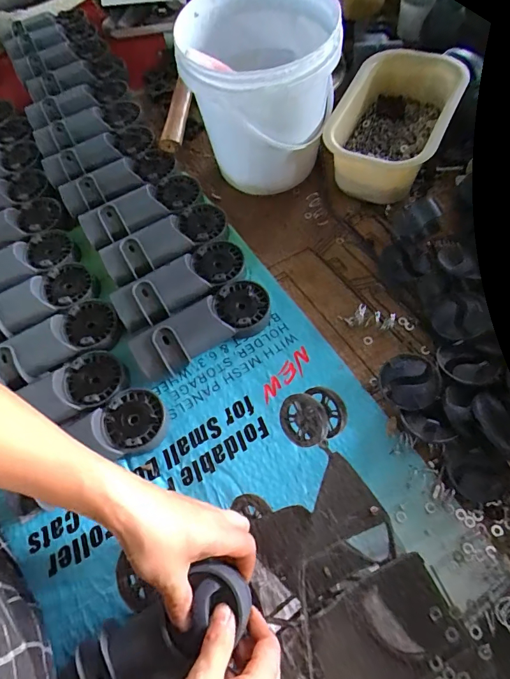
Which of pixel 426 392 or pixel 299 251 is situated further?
pixel 299 251

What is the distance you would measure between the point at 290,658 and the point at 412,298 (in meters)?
0.372

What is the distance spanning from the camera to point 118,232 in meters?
0.509

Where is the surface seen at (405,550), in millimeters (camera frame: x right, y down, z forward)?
(135, 189, 359)

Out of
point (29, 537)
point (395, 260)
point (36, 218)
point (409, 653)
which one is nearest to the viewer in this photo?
point (409, 653)

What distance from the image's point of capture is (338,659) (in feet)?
1.089

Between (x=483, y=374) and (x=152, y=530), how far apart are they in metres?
0.332

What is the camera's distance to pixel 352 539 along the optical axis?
36.6 centimetres

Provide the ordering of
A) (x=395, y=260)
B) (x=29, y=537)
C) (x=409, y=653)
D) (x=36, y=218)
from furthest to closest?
(x=36, y=218), (x=395, y=260), (x=29, y=537), (x=409, y=653)

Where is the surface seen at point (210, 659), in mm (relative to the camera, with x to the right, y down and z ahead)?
(-31, 222, 276)

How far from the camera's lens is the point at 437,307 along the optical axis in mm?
443

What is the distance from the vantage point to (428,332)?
1.439 feet

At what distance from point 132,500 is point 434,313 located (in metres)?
0.357

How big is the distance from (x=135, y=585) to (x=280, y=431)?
0.197 m

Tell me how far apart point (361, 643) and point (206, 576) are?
0.143 metres

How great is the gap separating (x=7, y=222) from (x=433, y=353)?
0.568 meters

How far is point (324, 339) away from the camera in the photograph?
458 mm

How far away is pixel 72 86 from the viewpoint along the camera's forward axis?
2.164 feet

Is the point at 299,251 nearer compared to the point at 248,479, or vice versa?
the point at 248,479

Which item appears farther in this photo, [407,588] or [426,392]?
[426,392]

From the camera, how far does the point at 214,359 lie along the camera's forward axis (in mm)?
456

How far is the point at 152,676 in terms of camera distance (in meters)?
0.306

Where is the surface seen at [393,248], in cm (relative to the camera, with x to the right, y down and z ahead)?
(16.7, -11.0, 48.2)
